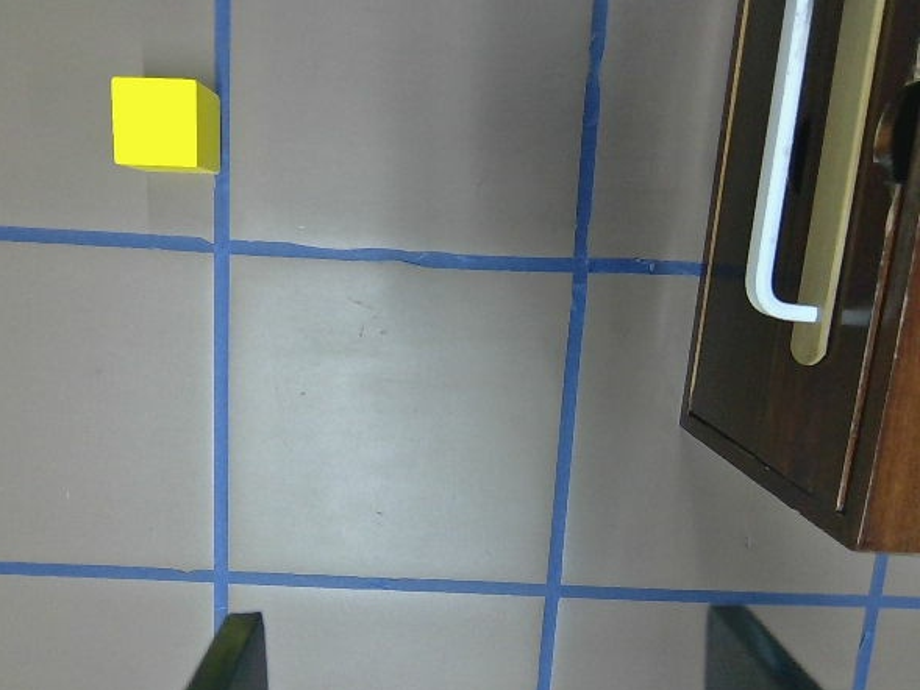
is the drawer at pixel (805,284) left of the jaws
Nope.
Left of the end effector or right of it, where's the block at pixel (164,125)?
Left.
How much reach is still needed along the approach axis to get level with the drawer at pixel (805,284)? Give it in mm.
~198 millimetres.
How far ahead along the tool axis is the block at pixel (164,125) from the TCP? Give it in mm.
~277 millimetres.
